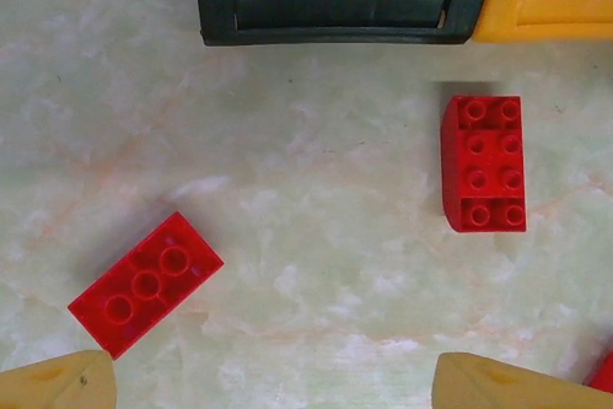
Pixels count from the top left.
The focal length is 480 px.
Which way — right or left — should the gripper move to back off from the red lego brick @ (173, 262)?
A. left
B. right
B.
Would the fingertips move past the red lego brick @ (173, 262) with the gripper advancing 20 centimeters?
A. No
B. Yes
B.
